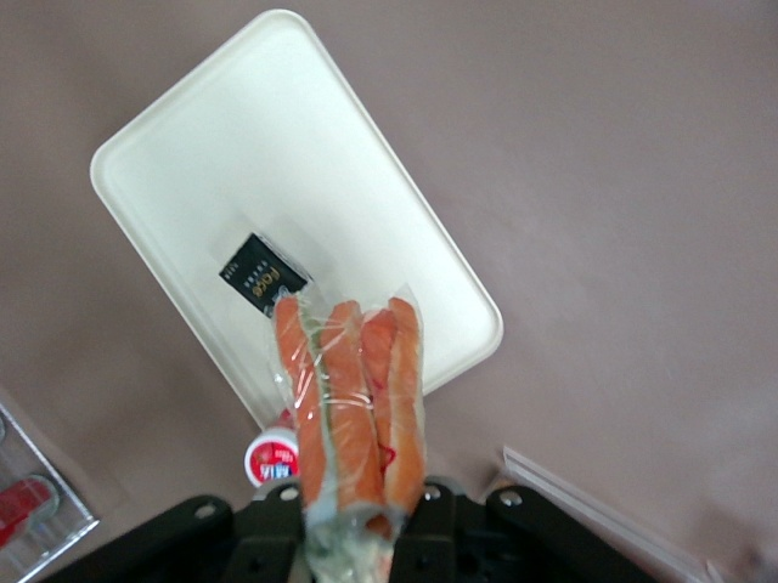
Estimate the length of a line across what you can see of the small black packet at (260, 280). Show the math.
True span: about 5.2 cm
Opposite edges: (246, 298), (281, 255)
Apparent span = sqrt((281 - 246)^2 + (298 - 255)^2) = 55 px
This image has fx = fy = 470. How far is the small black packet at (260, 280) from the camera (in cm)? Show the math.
Distance from the camera = focal length * true span / apparent span = 470 * 5.2 / 55 = 44.4 cm
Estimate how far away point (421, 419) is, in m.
0.138
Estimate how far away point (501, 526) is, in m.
0.098
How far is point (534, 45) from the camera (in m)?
0.419
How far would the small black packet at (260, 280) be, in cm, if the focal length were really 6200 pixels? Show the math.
Distance from the camera = focal length * true span / apparent span = 6200 * 5.2 / 55 = 586.2 cm
